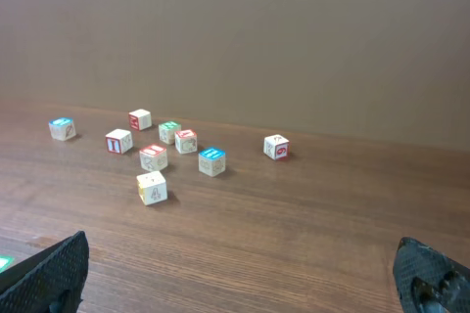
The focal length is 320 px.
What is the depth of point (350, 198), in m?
0.432
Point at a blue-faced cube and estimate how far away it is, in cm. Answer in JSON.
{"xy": [61, 125], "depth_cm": 56.2}
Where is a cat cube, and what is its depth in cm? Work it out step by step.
Position in the image: (119, 143)
Endpoints: (106, 141), (131, 141)
Span in the image = 131 - 106 = 25 px
Real span ~ 4.1 cm
Distance = focal length * real span / span in the image = 320 * 4.1 / 25 = 52.5 cm
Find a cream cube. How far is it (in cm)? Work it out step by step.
Position in the image: (276, 143)
Endpoints: (263, 147), (288, 147)
Span in the image = 288 - 263 = 25 px
Real span ~ 4.1 cm
Distance = focal length * real span / span in the image = 320 * 4.1 / 25 = 52.5 cm
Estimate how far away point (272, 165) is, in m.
0.507
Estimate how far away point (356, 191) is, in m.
0.450
